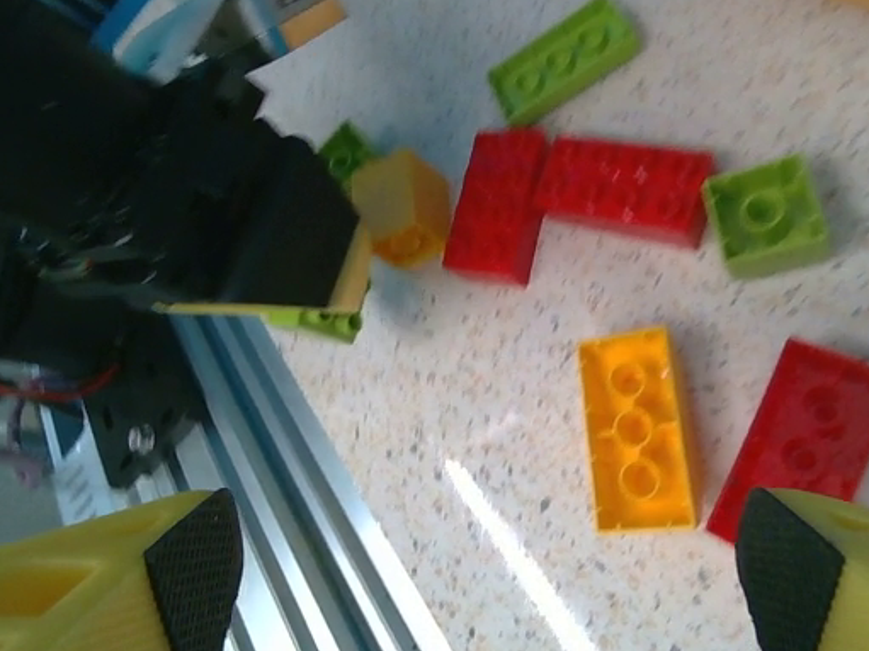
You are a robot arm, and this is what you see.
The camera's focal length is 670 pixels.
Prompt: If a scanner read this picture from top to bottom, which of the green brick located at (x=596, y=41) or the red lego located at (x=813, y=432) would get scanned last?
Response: The red lego.

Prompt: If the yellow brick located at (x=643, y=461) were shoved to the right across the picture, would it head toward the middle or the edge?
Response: The edge.

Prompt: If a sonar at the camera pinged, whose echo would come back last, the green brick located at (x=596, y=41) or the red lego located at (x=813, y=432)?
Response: The green brick.

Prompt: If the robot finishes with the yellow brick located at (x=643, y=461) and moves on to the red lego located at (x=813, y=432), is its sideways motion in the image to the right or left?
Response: Right.

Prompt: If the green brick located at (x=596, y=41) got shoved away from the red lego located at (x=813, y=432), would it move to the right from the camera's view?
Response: No.

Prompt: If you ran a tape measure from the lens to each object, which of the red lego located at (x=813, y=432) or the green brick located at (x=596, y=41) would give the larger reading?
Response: The green brick.

